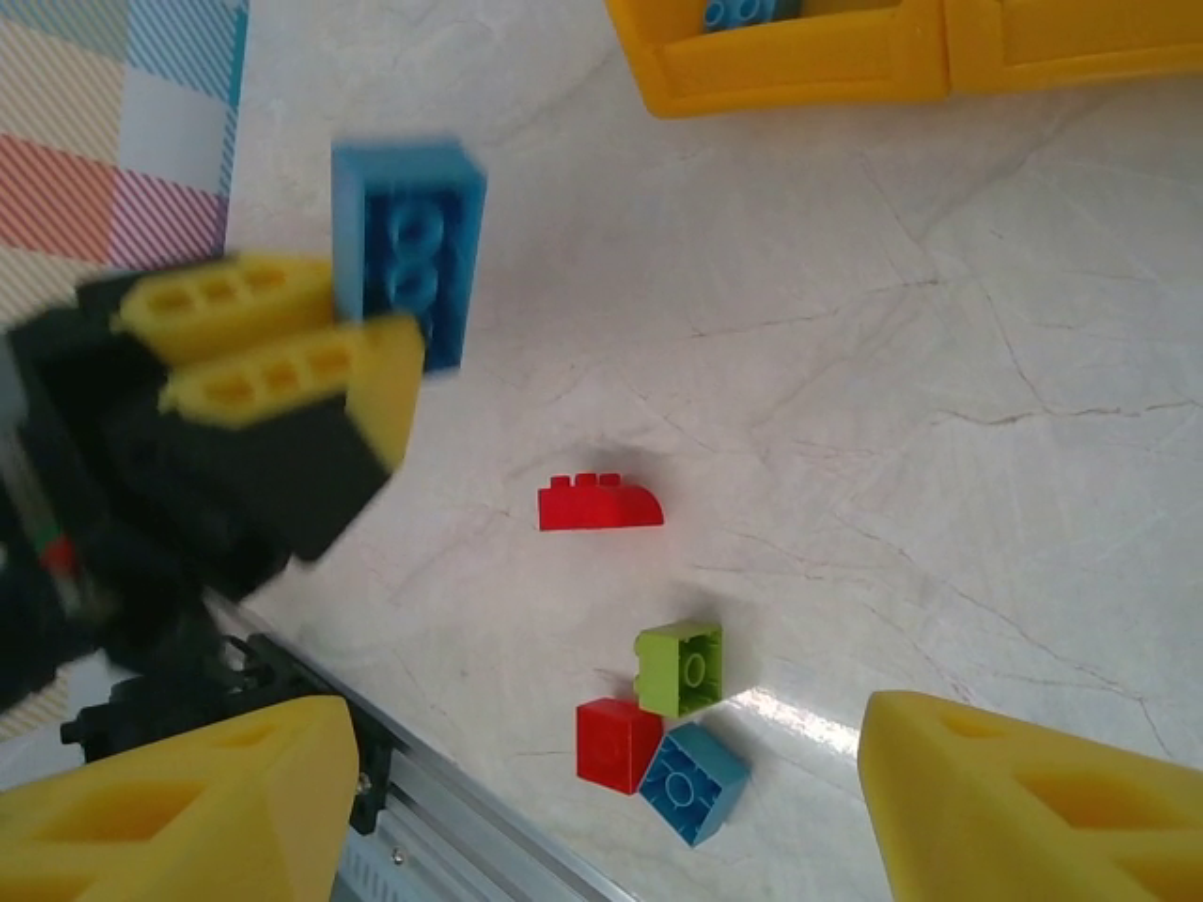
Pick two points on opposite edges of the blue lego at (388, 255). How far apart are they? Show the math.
Physical size ≈ 3.5 cm
Edge pixels: (333, 255), (474, 255)
Size in pixels = 474 - 333 = 141 px
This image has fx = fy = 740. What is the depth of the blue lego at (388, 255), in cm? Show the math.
Depth = focal length · physical size / size in pixels = 740 · 3.5 / 141 = 18.4 cm
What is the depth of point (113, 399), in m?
0.170
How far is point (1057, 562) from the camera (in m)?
0.227
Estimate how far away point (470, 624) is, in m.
0.415
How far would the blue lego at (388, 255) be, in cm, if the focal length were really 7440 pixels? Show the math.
Depth = focal length · physical size / size in pixels = 7440 · 3.5 / 141 = 184.7 cm
